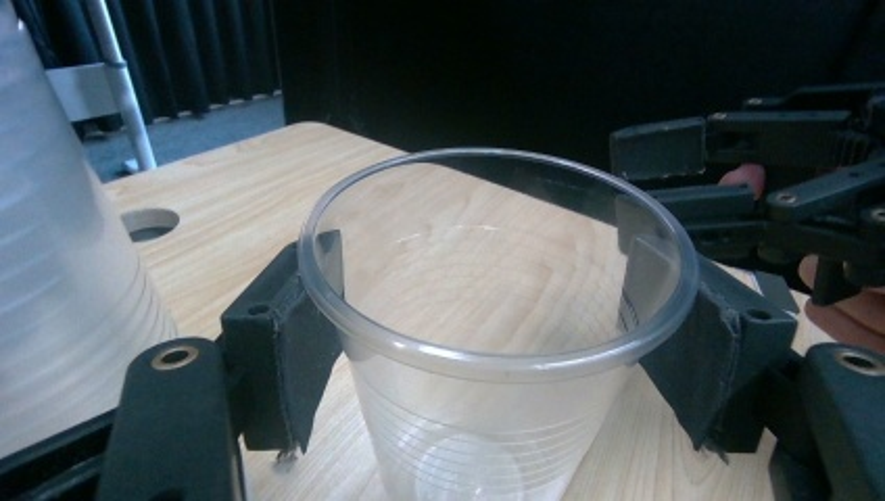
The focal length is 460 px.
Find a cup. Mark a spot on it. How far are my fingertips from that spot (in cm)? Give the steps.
Where the fingertips would meet: at (481, 281), depth ≈ 11.4 cm
Cup: at (518, 276), depth ≈ 14.9 cm
Ahead = object depth − fingertip depth = 14.9 − 11.4 = 3.5 cm
Right of the fingertips ≈ 1.5 cm
Down from the fingertips ≈ 0.1 cm
Total distance = √(ahead² + right² + down²) = √(3.5² + 1.5² + 0.1²) = 3.8 cm
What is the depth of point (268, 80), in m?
2.43
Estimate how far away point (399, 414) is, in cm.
7.9
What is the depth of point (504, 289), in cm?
15.3
